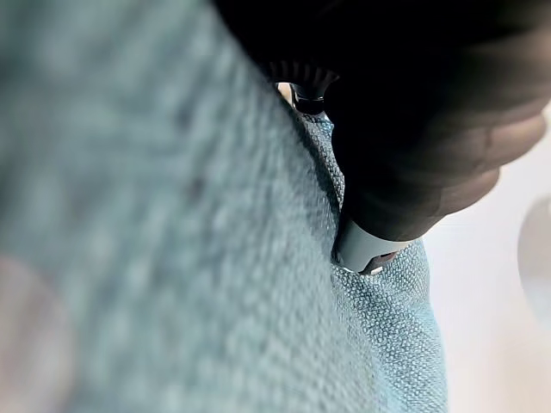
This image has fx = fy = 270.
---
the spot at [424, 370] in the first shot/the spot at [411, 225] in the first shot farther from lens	spot at [424, 370] in the first shot
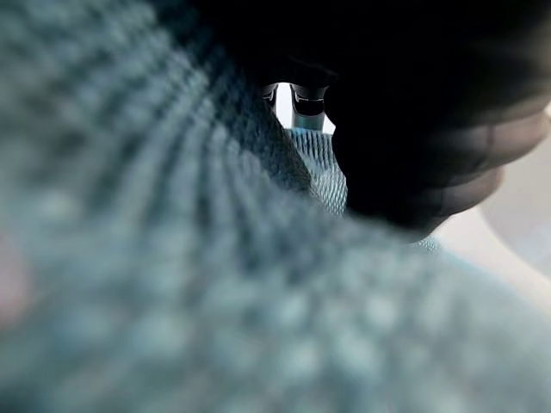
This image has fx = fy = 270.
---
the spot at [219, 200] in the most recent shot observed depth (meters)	0.07
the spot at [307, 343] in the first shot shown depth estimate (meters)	0.07
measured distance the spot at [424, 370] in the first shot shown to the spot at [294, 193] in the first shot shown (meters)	0.11
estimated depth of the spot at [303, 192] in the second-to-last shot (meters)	0.07
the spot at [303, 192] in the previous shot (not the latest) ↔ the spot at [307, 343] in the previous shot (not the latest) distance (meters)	0.04
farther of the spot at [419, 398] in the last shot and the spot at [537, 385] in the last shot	spot at [537, 385] in the last shot
